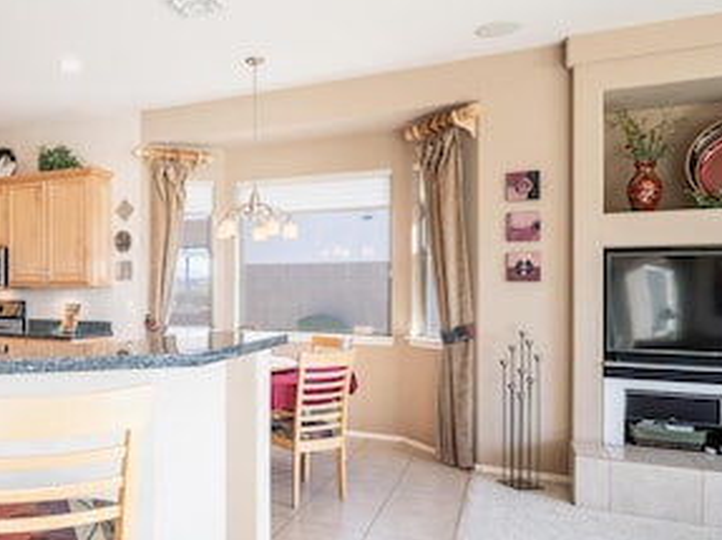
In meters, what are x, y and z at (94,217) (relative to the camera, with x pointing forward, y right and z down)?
(4.81, -2.48, -0.48)

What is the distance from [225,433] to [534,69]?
342 centimetres

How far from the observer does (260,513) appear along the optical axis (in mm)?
1906

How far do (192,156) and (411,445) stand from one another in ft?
10.6

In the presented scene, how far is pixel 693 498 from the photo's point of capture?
343 centimetres

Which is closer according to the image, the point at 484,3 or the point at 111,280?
the point at 484,3

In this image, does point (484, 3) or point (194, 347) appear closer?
point (194, 347)

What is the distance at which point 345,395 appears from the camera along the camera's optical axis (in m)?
3.64

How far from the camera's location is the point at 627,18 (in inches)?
154

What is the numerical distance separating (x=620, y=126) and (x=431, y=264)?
1.56m

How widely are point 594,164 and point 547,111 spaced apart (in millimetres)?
494

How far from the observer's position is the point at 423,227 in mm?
4800

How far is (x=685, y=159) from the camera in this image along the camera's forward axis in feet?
14.5

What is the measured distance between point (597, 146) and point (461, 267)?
1.14m

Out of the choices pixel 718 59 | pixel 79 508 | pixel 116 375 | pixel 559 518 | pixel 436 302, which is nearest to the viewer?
pixel 79 508

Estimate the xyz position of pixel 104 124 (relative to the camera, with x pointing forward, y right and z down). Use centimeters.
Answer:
(502, -246, -137)

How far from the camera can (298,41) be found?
149 inches

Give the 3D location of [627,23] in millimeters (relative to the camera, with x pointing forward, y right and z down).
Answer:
(3989, 1546, -1488)

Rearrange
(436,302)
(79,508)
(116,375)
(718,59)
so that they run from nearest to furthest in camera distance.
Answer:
1. (79,508)
2. (116,375)
3. (718,59)
4. (436,302)

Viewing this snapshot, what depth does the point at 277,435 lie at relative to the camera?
348 centimetres

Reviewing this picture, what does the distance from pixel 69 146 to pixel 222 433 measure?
14.2ft

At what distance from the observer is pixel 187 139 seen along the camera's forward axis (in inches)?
194

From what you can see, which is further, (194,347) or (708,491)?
(708,491)
